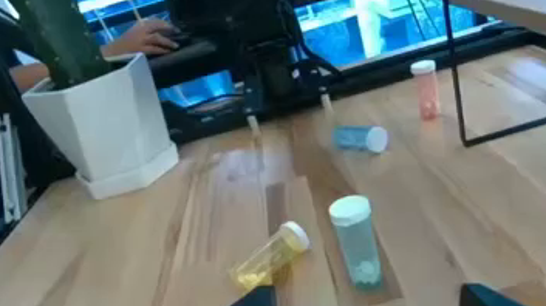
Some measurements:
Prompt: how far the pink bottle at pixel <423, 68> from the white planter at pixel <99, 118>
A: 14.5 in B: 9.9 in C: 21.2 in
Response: A

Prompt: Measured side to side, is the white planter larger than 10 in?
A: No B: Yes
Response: A

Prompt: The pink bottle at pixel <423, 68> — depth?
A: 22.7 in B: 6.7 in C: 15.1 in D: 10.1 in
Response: A

